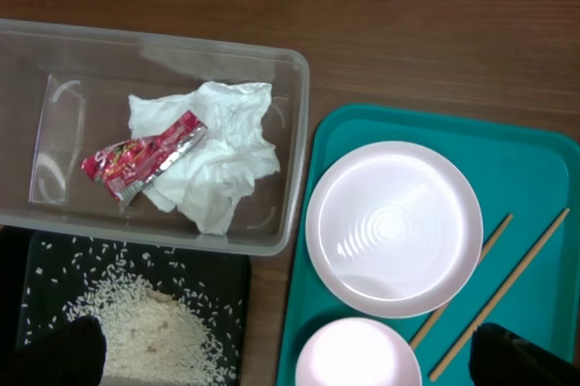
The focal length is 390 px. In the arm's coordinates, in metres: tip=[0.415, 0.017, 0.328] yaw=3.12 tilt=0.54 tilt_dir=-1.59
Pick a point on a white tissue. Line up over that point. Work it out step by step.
White tissue: pixel (206, 183)
Going straight down, the gripper lands at: (287, 258)
Gap right in the picture ≈ -0.088 m
Gap up in the picture ≈ 0.079 m
Picture right, in the arm's axes = (cos(yaw), sin(yaw)) = (cos(3.12), sin(3.12)) = (-1.000, 0.022)
Picture up, in the arm's axes = (-sin(yaw), cos(yaw)) = (-0.022, -1.000)
Move = gap right × picture right + gap up × picture up = -0.088 × (-1.000, 0.022) + 0.079 × (-0.022, -1.000) = (0.086, -0.081) m
New position = tip + move = (0.415, 0.017) + (0.086, -0.081) = (0.501, -0.064) m
Length of the move = √(0.086² + (-0.081)²) = 0.118 m
Lined up already (within 0.02 m)? 0.118 ≥ 0.02, so no
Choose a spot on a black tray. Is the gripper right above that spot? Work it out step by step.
Black tray: pixel (221, 270)
Going straight down, the gripper lands at: (287, 258)
Gap right in the picture ≈ -0.072 m
Gap up in the picture ≈ -0.015 m
Picture right, in the arm's axes = (cos(yaw), sin(yaw)) = (cos(3.12), sin(3.12)) = (-1.000, 0.022)
Picture up, in the arm's axes = (-sin(yaw), cos(yaw)) = (-0.022, -1.000)
Move = gap right × picture right + gap up × picture up = -0.072 × (-1.000, 0.022) + (-0.015) × (-0.022, -1.000) = (0.072, 0.013) m
New position = tip + move = (0.415, 0.017) + (0.072, 0.013) = (0.487, 0.030) m
Length of the move = √(0.072² + 0.013²) = 0.073 m
Lined up (within 0.02 m)? 0.073 ≥ 0.02, so no
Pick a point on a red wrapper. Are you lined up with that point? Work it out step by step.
Red wrapper: pixel (126, 164)
Going straight down, the gripper lands at: (287, 258)
Gap right in the picture ≈ -0.171 m
Gap up in the picture ≈ 0.097 m
Picture right, in the arm's axes = (cos(yaw), sin(yaw)) = (cos(3.12), sin(3.12)) = (-1.000, 0.022)
Picture up, in the arm's axes = (-sin(yaw), cos(yaw)) = (-0.022, -1.000)
Move = gap right × picture right + gap up × picture up = -0.171 × (-1.000, 0.022) + 0.097 × (-0.022, -1.000) = (0.169, -0.101) m
New position = tip + move = (0.415, 0.017) + (0.169, -0.101) = (0.584, -0.084) m
Length of the move = √(0.169² + (-0.101)²) = 0.197 m
Lined up (within 0.02 m)? 0.197 ≥ 0.02, so no
